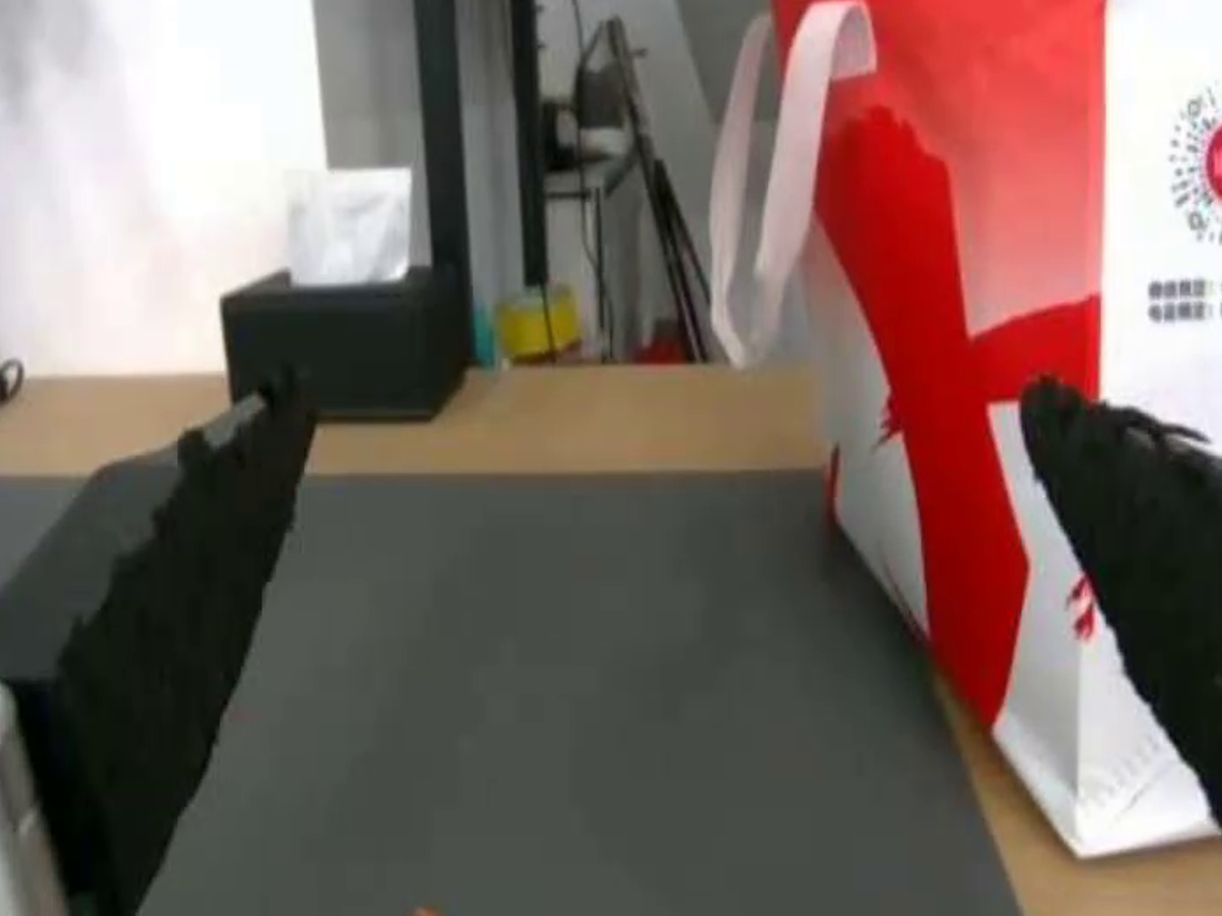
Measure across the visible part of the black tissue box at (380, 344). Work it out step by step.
Actual size ≈ 23.5 cm
Endpoints: (225, 349), (471, 342)
Apparent size = √((471 - 225)² + (349 - 342)²) = 246 px
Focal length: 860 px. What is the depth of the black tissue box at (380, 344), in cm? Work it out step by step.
Distance from the camera = focal length × actual size / apparent size = 860 × 23.5 / 246 = 82.2 cm
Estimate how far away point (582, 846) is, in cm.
34.2
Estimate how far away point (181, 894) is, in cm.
33.2
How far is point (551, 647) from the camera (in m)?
0.46
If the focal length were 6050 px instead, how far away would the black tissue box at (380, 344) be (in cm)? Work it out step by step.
Distance from the camera = focal length × actual size / apparent size = 6050 × 23.5 / 246 = 577.9 cm
